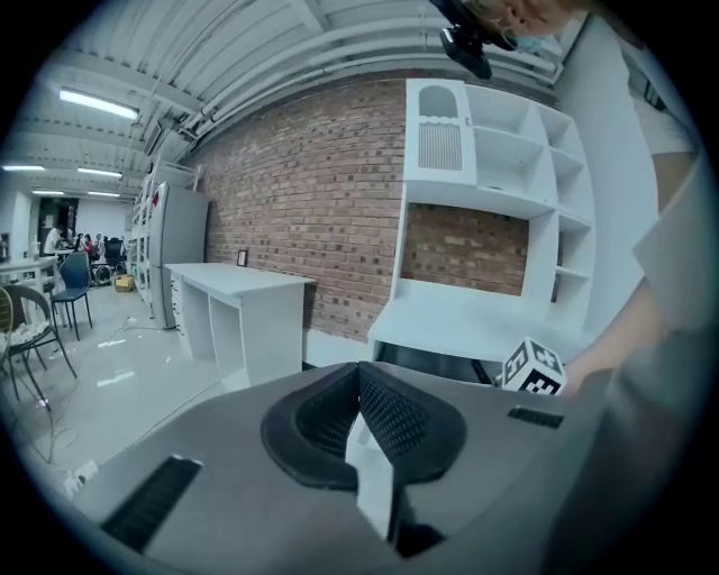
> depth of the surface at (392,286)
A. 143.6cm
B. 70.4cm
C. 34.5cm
B
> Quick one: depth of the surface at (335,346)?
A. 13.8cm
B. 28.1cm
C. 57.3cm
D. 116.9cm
D
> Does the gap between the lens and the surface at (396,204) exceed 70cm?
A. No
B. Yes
B
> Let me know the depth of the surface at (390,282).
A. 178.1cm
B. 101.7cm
B
